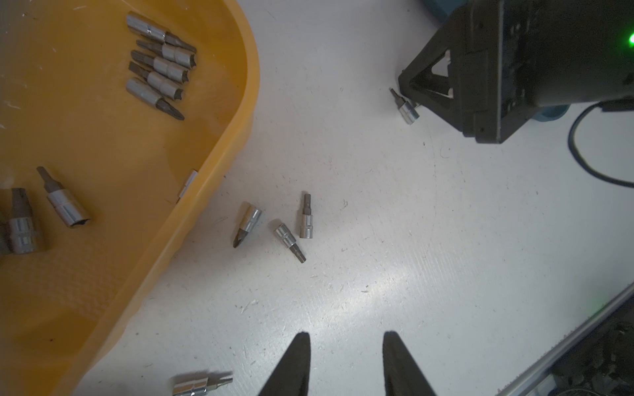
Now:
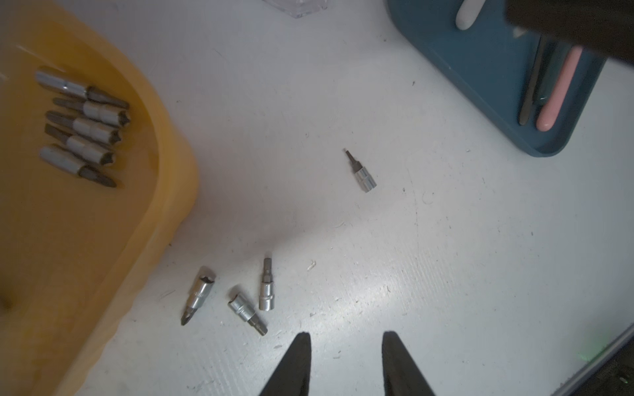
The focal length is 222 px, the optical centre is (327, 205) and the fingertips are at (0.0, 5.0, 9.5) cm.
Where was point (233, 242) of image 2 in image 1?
[278, 179]
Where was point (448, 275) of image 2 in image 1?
[462, 224]
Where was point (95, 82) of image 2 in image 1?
[170, 27]
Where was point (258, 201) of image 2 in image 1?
[299, 144]
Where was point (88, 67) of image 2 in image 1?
[166, 14]
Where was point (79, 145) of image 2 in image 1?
[157, 80]
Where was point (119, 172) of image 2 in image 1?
[184, 109]
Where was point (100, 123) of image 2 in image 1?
[175, 63]
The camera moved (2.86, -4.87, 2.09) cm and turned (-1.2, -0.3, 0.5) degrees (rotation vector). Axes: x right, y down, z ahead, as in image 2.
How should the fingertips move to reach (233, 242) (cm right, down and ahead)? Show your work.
Match in image 1: (278, 179)
Lens distortion: small
Corrected for the turn = (278, 179) rotated by (1.2, 0.3, -0.5) degrees = (279, 175)
Parallax in y = 175 − 242 = -67 px
Pixels from centre = 175 − 205 = -30 px
Depth = (focal length × move down − pixels from centre × move ahead) / parallax = (222 × (-4.87) − (-30) × 2.09) / (-67) = (-1081.14 − (-62.7)) / (-67) = -1018.44 / (-67) = 15.2 cm
Right of the camera = (x − centre x) × depth / focal length = (233 − 327) × 15.2 / 222 = -6.4 cm
Down from the camera = (y − centre y) × depth / focal length = (242 − 205) × 15.2 / 222 = 2.5 cm
Offset = (right, down, depth) − fingertips = (-6.4, 2.5, 15.2) − (0.0, 5.0, 9.5) = (-6.4, -2.5, 5.7) cm
Would closing now pinch that exact spot? no
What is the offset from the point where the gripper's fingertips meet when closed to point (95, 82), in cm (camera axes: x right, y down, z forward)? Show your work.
Match in image 1: (170, 27)
Lens distortion: small
Corrected for the turn = (170, 27) rotated by (1.2, 0.3, -0.5) degrees = (167, 21)
Parallax in x = 167 − 95 = 72 px
Pixels from centre = 167 − 327 = -160 px
Depth = (focal length × move right − pixels from centre × move ahead) / parallax = (222 × 2.86 − (-160) × 2.09) / 72 = (634.92 − (-334.4)) / 72 = 969.32 / 72 = 13.5 cm
Right of the camera ≈ -14.1 cm
Down from the camera ≈ -7.1 cm
Offset = (right, down, depth) − fingertips = (-14.1, -7.1, 13.5) − (0.0, 5.0, 9.5) = (-14.1, -12.1, 4.0) cm
Would closing now pinch that exact spot? no
